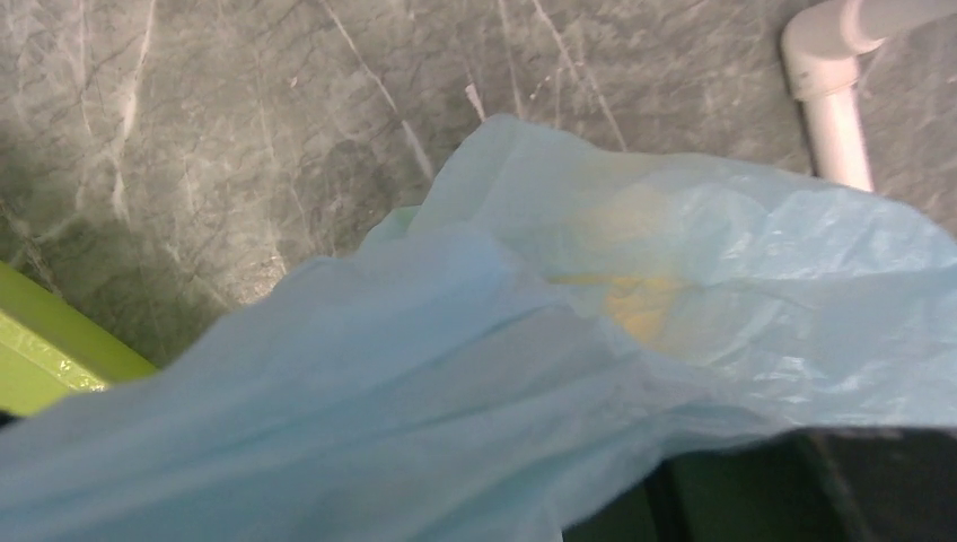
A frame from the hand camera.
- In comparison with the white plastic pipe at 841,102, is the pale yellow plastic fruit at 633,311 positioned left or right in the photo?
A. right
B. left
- B
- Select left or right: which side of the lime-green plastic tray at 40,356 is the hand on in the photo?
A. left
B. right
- B
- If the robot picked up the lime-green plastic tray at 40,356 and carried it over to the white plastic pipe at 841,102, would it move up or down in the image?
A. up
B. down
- A
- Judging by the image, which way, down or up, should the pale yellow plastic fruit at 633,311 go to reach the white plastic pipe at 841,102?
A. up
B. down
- A
